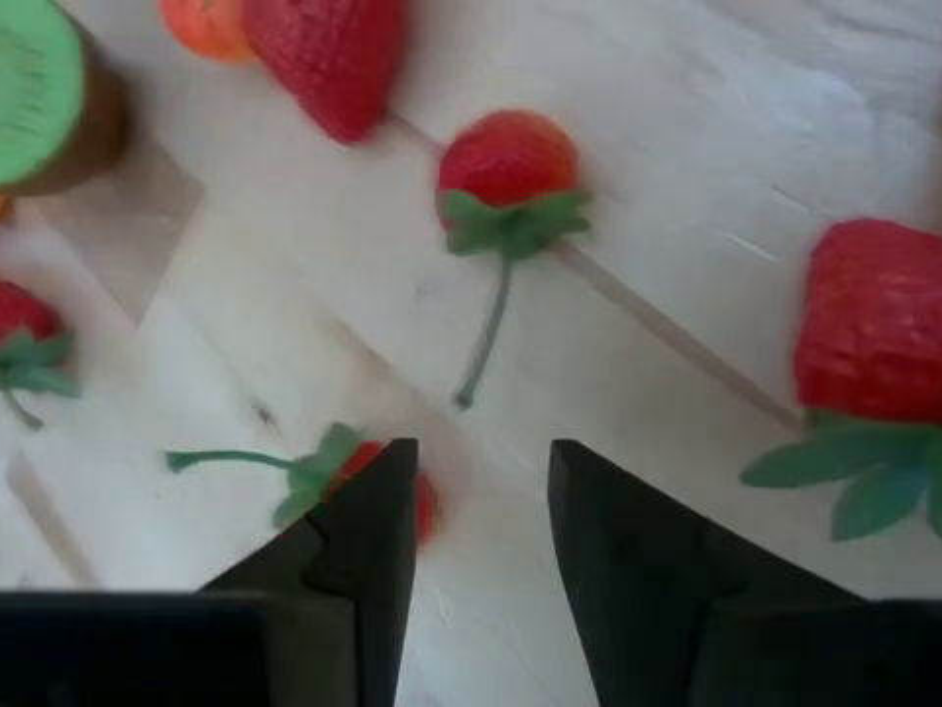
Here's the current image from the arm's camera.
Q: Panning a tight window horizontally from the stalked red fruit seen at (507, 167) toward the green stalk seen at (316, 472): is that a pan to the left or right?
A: left
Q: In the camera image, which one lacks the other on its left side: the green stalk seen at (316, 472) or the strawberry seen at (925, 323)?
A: the green stalk
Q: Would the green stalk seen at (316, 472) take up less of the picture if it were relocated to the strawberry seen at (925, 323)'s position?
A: no
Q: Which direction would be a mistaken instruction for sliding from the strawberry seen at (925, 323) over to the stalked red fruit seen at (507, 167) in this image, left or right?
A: right
